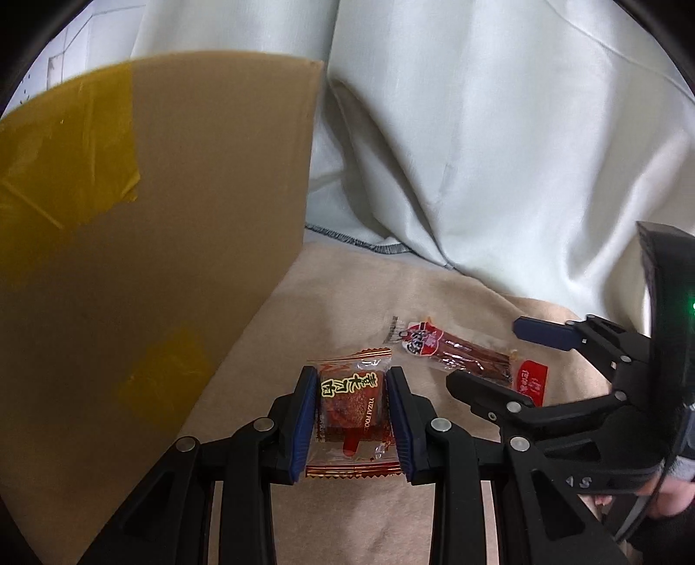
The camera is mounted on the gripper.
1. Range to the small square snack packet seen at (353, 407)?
0.107 m
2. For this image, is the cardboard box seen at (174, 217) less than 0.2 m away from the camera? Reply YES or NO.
YES
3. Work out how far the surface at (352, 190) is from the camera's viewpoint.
0.249 m
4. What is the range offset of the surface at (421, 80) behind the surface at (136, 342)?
0.056 m
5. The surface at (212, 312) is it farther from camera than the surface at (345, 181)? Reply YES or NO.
NO
